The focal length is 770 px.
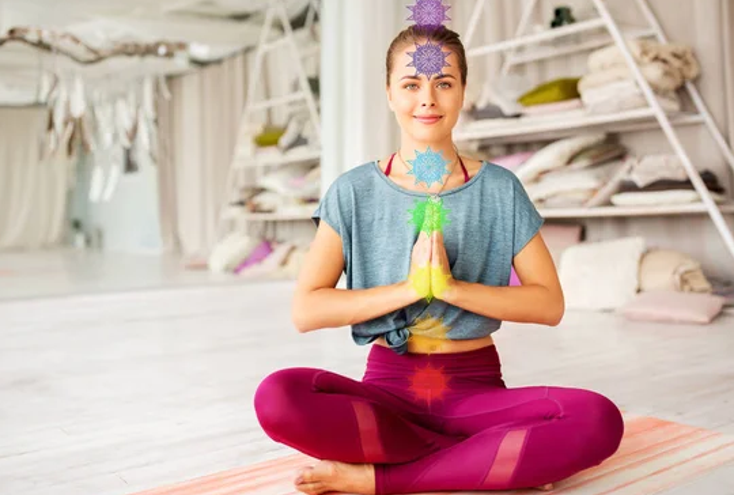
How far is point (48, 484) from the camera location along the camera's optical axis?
1195 mm

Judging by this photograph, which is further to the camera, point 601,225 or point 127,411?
point 601,225

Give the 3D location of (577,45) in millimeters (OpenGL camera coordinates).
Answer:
(1004, 965, -3681)

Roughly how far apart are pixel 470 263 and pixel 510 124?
2.53 m

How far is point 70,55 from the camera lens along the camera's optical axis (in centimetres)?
427

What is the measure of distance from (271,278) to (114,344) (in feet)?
6.81

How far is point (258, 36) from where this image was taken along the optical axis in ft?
16.6

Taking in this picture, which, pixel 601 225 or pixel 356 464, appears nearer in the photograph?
pixel 356 464

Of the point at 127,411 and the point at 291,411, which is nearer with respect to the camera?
the point at 291,411

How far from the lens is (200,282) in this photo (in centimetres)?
420

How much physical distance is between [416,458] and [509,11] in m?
3.37

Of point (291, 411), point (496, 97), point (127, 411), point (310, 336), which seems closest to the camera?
point (291, 411)

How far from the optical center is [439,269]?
3.22 ft

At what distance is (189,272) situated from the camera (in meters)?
4.78

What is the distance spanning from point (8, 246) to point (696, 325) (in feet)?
11.6

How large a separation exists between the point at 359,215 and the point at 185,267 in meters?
4.14

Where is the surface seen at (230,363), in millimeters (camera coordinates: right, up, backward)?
(-376, -320, -2127)

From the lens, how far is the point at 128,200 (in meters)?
5.20

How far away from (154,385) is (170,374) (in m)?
0.12

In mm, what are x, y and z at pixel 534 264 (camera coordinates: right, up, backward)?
(242, -24, -1112)

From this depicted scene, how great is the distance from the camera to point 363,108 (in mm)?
4373

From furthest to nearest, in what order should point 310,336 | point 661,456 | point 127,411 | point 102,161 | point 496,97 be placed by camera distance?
point 102,161, point 496,97, point 310,336, point 127,411, point 661,456

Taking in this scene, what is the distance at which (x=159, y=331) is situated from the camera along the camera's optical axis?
9.05 feet
